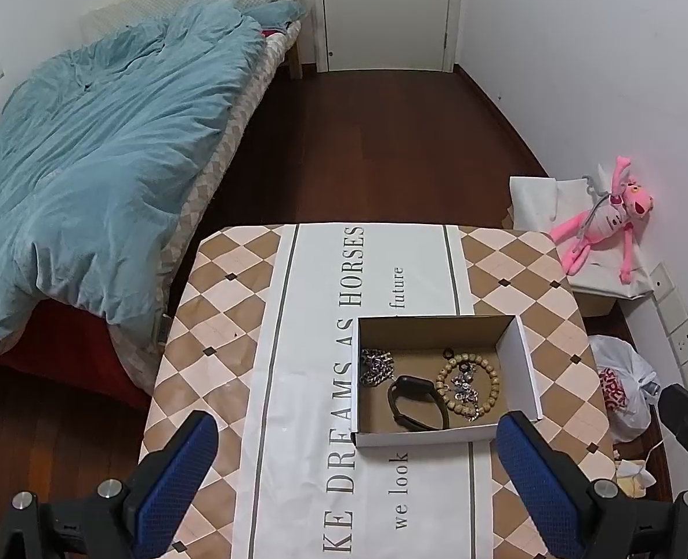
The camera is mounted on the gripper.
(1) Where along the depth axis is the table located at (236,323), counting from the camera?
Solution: 44.3 cm
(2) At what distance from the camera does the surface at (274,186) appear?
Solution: 134.8 cm
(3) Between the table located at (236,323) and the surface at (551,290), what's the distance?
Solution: 44.2 cm
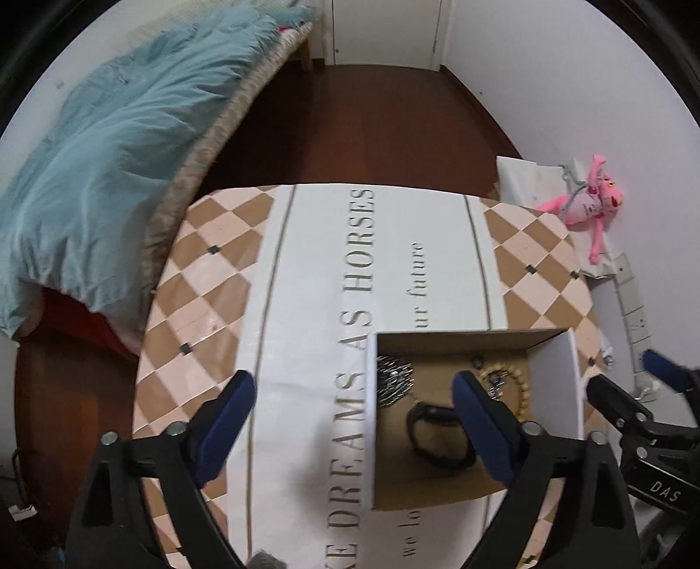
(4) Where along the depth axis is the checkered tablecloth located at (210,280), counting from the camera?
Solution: 26.9 cm
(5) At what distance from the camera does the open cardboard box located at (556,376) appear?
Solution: 18.4 cm
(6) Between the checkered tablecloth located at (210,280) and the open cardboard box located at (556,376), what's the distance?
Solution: 36.5 cm
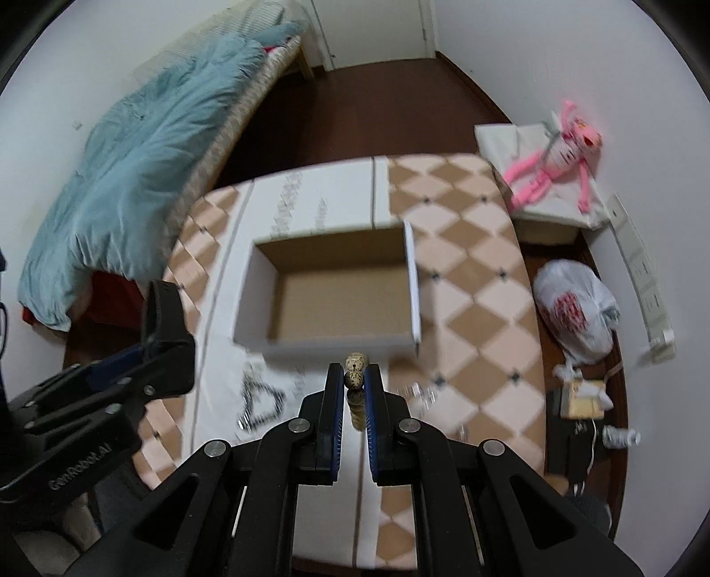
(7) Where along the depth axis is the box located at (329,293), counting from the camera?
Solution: 32.6 cm
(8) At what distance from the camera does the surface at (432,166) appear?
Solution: 38.2 cm
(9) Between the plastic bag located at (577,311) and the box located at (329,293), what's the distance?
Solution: 56.9 cm
